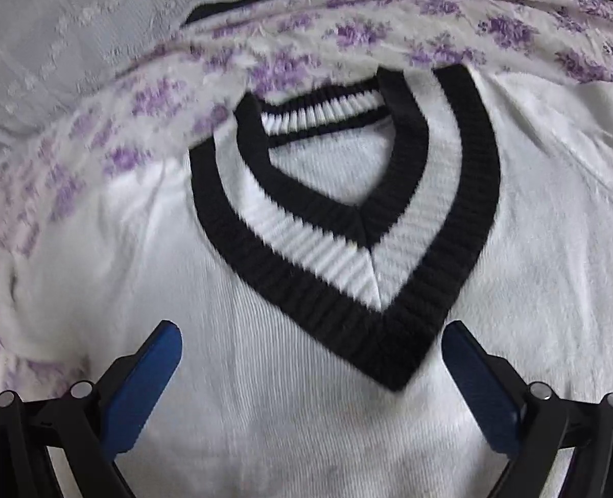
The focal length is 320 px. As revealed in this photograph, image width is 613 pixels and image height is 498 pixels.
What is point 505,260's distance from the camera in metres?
0.122

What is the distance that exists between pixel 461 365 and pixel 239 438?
3.89 inches

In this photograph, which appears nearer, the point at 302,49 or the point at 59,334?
the point at 59,334

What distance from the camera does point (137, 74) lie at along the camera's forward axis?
0.352 meters

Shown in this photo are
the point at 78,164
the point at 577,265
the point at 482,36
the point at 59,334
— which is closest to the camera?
the point at 577,265

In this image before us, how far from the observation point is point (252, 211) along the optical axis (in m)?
0.186

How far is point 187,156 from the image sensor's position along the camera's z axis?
237 millimetres

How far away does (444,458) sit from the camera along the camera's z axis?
9.4cm

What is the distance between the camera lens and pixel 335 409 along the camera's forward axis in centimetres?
11.6

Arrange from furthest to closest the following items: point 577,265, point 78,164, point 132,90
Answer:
point 132,90, point 78,164, point 577,265

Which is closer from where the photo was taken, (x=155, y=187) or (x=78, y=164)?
(x=155, y=187)

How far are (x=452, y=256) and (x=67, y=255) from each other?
285 mm

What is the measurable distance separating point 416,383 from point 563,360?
67 millimetres

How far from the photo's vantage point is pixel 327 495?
3.88 inches

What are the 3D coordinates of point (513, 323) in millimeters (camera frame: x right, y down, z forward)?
(87, 32, 109)

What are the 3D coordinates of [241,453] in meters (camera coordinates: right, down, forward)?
(-0.029, 0.091, 0.117)

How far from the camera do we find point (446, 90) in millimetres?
185

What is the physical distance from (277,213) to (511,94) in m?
0.180

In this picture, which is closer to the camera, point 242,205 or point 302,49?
point 242,205

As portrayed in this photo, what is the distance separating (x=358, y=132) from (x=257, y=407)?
17.9 centimetres

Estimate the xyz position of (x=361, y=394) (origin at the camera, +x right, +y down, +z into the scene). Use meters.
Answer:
(0.022, 0.059, 0.116)

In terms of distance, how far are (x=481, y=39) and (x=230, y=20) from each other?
31.2cm

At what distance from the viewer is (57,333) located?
175 millimetres
